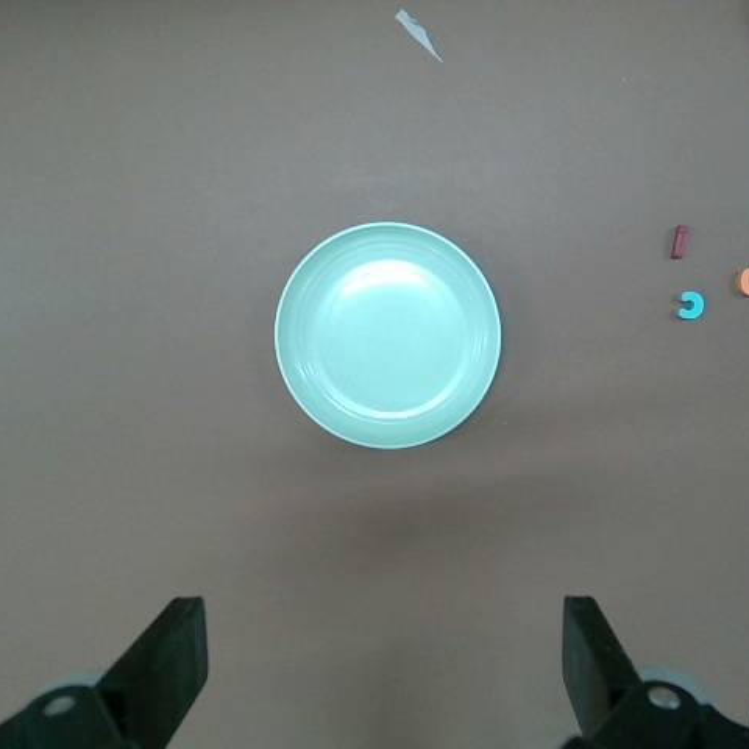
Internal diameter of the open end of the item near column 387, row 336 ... 186 mm
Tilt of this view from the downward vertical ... 9 deg
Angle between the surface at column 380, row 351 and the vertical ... 89 deg
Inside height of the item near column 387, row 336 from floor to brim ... 20 mm
